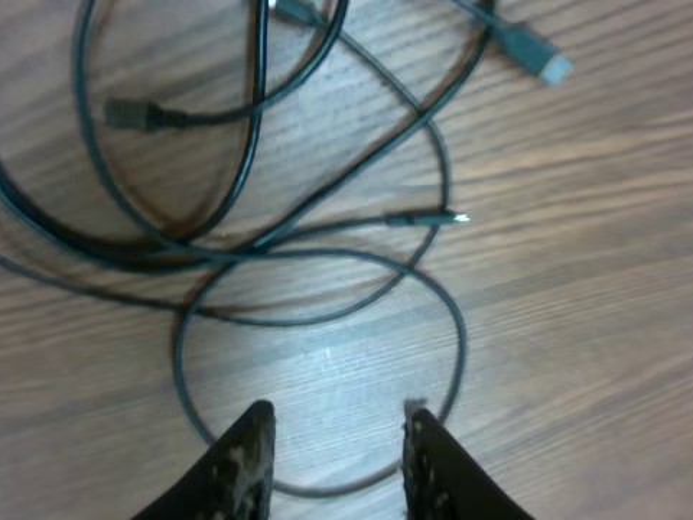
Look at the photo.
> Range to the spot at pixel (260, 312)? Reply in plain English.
The depth is 0.247m.
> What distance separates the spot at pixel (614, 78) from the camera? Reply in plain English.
Roughly 0.238m.
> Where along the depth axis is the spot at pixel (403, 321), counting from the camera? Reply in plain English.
That's 0.265m.
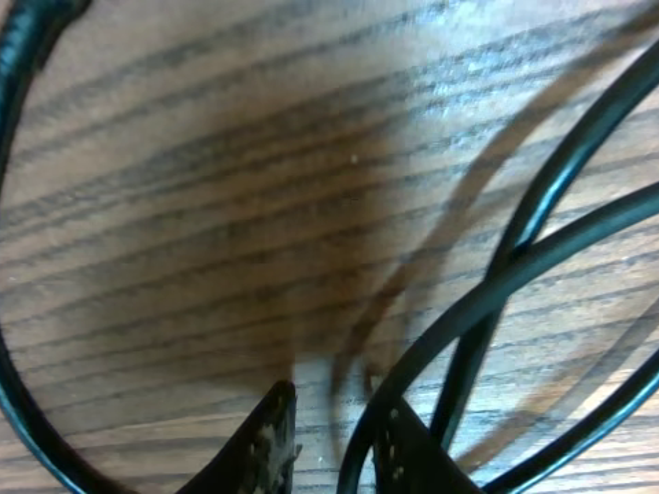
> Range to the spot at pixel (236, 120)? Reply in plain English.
The depth is 0.087m.
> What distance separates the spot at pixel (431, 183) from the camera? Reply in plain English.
Roughly 0.089m.
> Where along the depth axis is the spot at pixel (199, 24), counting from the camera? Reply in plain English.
That's 0.083m.
